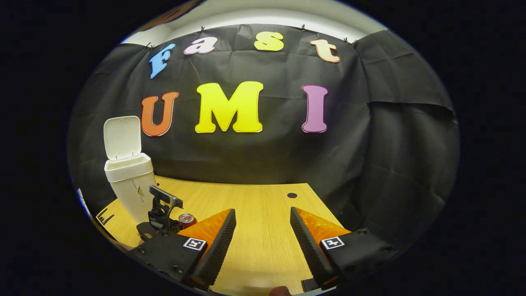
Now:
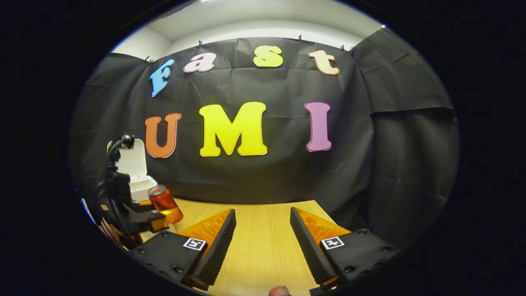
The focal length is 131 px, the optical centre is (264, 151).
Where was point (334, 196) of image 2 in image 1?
[327, 181]
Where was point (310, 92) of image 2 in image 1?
[309, 76]
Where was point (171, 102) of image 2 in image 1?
[169, 82]
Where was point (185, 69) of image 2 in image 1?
[185, 51]
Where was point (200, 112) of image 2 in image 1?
[198, 89]
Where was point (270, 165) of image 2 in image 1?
[264, 143]
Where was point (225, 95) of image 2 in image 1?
[223, 75]
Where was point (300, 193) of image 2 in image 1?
[293, 175]
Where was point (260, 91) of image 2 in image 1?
[259, 72]
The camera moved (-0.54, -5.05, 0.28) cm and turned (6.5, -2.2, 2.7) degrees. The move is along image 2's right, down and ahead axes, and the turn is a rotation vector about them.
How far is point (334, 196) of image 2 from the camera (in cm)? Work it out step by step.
Same point in image 1: (327, 181)
Lens distortion: too large to triangulate
Depth ~ 72.1 cm
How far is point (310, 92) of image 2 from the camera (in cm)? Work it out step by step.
Same point in image 1: (309, 76)
Lens distortion: too large to triangulate
Depth ~ 66.2 cm
